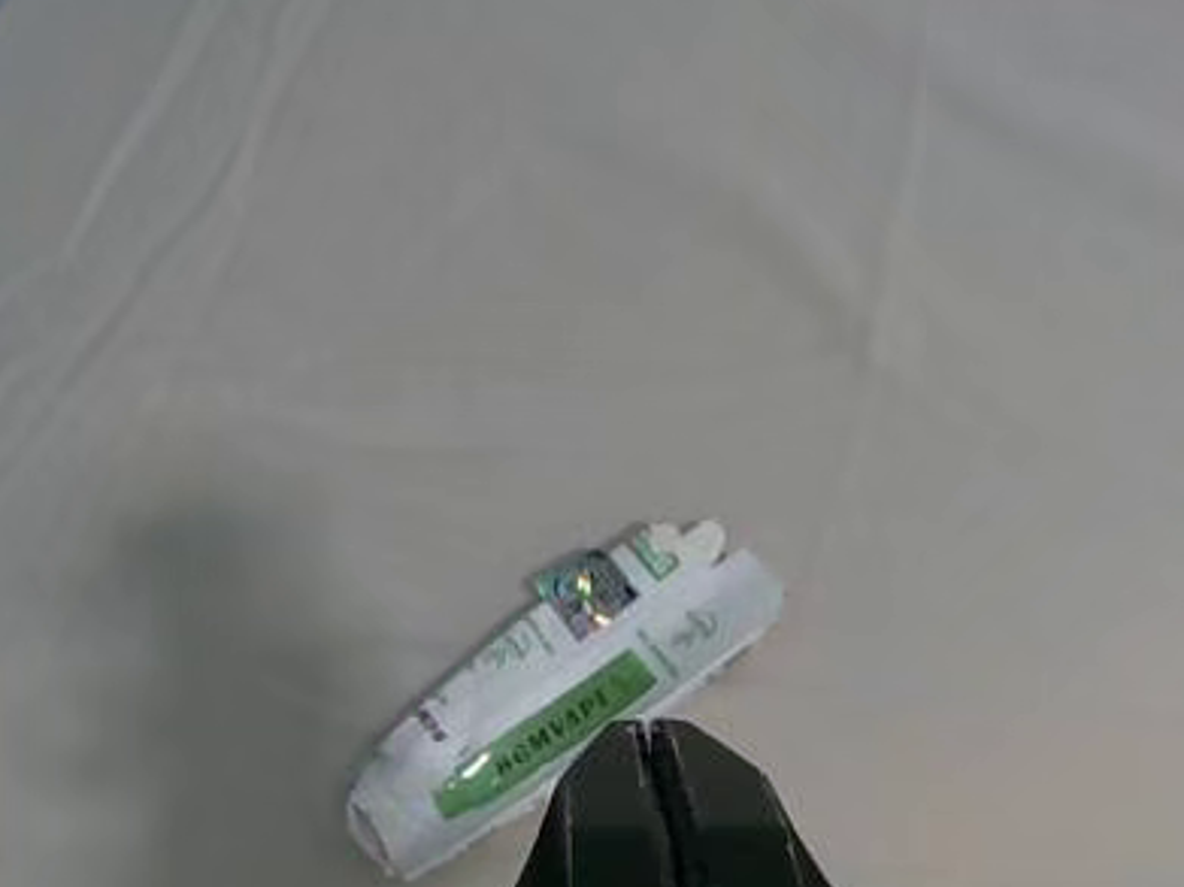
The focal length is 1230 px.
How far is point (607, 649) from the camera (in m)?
0.32
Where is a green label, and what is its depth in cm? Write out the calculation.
Position in the image: (567, 709)
Opposite edges: (439, 812), (644, 666)
Apparent size = sqrt((644 - 439)^2 + (812 - 666)^2) = 252 px
True size ≈ 6.5 cm
Distance from the camera = focal length * true size / apparent size = 1230 * 6.5 / 252 = 31.7 cm
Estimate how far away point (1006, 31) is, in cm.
41.9
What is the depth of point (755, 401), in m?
0.37
